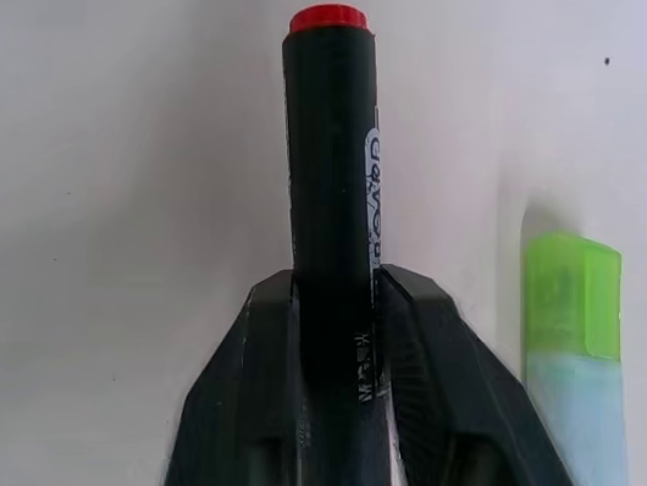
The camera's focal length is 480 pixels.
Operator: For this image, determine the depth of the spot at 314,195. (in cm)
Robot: About 8.8 centimeters.
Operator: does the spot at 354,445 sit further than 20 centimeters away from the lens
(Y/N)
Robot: N.
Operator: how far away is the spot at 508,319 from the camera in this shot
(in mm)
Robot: About 147 millimeters.
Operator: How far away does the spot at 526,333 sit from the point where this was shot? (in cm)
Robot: About 15.1 centimeters.
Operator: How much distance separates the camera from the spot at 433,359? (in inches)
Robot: About 2.6 inches.
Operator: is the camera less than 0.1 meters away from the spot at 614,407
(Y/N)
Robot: N.
